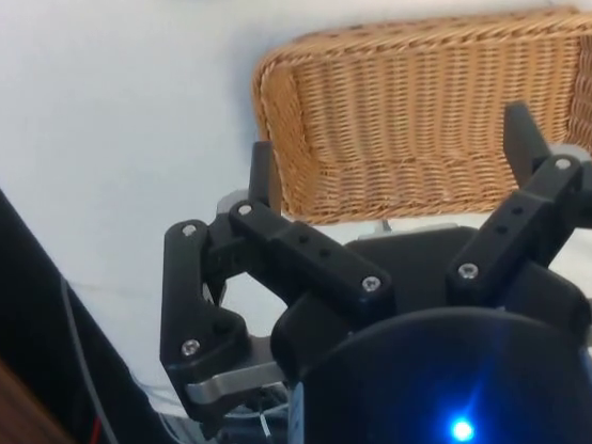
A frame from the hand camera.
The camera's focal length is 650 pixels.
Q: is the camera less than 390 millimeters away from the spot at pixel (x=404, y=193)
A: no
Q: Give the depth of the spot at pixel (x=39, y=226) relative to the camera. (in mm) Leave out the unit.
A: 709
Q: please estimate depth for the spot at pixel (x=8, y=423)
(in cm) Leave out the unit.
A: 108.8
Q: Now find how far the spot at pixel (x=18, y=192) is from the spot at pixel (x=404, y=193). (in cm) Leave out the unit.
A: 39.1
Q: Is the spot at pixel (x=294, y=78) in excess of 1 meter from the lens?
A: no
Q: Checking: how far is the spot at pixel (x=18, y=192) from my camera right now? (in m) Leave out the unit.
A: 0.676
